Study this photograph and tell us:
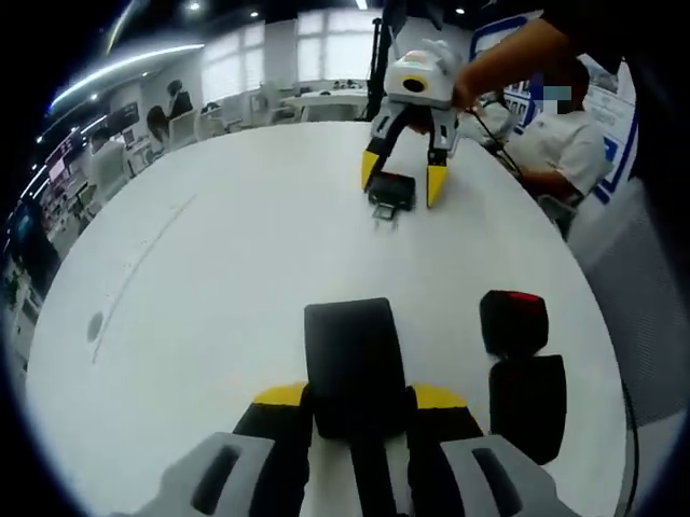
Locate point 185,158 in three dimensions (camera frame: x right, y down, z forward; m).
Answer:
(-0.483, -0.341, 0.454)

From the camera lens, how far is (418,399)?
87mm

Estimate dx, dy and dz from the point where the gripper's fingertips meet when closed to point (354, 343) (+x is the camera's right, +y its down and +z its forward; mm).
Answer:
(-4, -26, -4)

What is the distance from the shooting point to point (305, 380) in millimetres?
129

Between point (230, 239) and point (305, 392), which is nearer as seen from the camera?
point (305, 392)

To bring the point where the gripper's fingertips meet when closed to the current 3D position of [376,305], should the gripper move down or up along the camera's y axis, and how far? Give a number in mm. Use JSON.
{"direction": "up", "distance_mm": 44}

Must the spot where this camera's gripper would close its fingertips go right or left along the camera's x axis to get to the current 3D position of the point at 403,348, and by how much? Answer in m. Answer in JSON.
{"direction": "right", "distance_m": 0.028}

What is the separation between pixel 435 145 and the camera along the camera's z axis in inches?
8.54

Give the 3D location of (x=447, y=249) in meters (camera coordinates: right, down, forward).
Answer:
(0.089, -0.028, 0.207)

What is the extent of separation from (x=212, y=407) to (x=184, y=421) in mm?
28

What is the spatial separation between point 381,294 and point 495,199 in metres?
0.257

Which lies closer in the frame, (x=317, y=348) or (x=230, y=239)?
(x=317, y=348)

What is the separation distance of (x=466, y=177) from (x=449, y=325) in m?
0.295

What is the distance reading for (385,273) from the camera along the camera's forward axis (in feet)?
0.610

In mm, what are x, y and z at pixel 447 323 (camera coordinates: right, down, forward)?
(67, 33, 156)

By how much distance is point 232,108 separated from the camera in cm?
265.5

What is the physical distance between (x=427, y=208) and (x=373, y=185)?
0.226ft

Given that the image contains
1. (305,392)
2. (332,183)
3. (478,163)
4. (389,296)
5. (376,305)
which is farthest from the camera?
(478,163)

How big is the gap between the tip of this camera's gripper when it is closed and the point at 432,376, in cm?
4.8

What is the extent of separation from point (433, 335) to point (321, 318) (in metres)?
0.080

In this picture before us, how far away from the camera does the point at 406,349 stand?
143 mm

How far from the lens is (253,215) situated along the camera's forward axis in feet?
0.784

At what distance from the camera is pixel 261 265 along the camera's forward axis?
190 mm

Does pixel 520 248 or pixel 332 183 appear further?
pixel 332 183

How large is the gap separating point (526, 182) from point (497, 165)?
326mm

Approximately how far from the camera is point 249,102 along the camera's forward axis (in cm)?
256.1

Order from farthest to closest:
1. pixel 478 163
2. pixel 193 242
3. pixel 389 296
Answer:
pixel 478 163 → pixel 193 242 → pixel 389 296
